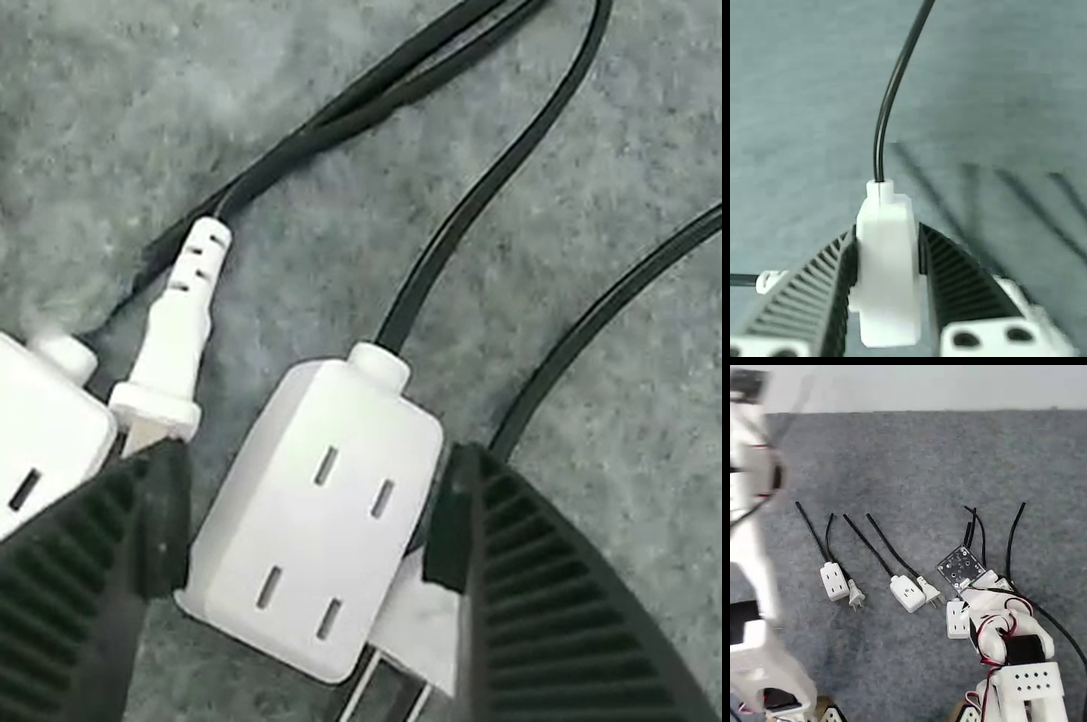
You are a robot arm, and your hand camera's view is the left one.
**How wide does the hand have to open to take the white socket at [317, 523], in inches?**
Around 1.2 in, I'd say.

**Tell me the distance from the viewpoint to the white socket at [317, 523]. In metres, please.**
The depth is 0.158 m.

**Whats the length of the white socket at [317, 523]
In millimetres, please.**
55 mm end to end.

